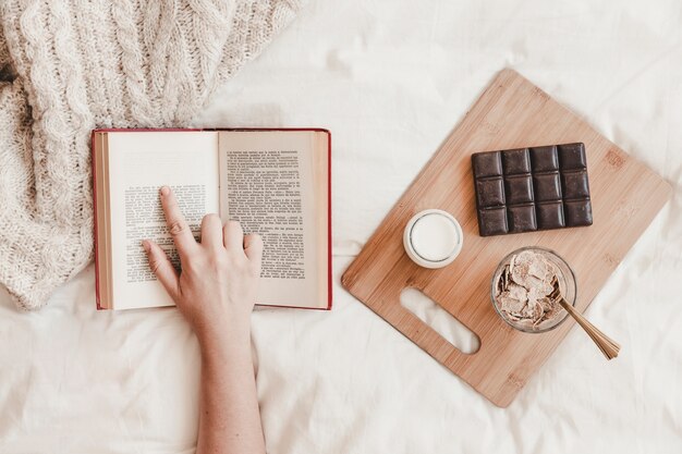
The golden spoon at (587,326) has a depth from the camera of 35 in.
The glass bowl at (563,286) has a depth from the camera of 37 in.
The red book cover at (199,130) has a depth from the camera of 39 in.
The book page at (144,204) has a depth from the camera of 38 in.
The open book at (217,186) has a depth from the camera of 39 in.
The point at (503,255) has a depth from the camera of 39 in.
